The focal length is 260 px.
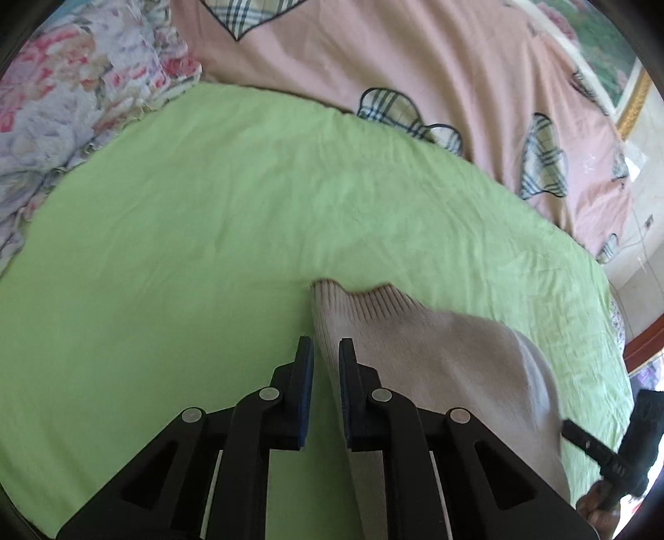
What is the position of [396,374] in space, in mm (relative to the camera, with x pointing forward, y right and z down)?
(144, 42, 58)

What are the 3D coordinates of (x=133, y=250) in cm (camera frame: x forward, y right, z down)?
(15.8, -15.1, -2.3)

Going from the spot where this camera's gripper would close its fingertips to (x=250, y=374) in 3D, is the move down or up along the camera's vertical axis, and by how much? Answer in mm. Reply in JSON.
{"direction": "down", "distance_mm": 24}

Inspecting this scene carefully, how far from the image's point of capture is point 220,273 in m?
0.174

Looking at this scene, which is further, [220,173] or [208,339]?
[220,173]

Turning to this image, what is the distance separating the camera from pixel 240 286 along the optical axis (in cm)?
17.5

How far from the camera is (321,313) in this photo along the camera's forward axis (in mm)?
176

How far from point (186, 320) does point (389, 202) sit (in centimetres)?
23.1

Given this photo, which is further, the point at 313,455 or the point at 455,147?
the point at 455,147

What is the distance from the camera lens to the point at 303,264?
200 mm

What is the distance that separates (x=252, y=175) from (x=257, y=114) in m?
0.115

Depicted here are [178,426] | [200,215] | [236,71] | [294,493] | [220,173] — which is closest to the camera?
[178,426]

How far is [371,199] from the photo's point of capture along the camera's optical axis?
26.1 centimetres

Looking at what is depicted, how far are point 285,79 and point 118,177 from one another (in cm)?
26.0

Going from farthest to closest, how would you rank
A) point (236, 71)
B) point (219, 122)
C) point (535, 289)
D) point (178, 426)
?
point (535, 289) → point (236, 71) → point (219, 122) → point (178, 426)

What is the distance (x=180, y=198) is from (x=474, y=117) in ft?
1.429

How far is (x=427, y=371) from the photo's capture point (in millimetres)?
147

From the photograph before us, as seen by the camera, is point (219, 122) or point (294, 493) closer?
point (294, 493)

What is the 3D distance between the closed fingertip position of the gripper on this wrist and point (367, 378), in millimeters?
47

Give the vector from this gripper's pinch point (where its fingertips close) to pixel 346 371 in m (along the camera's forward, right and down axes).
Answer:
(-0.042, 0.008, -0.001)

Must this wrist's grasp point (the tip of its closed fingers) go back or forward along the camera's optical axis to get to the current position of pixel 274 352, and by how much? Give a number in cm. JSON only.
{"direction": "forward", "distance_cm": 2.8}

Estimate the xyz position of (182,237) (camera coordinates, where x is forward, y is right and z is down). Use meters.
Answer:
(0.177, -0.113, -0.033)

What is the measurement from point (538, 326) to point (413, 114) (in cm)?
38.8

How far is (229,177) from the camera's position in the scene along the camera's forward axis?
213mm

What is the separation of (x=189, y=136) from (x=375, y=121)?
275mm

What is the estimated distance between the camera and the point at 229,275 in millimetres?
176

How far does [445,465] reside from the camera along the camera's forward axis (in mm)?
53
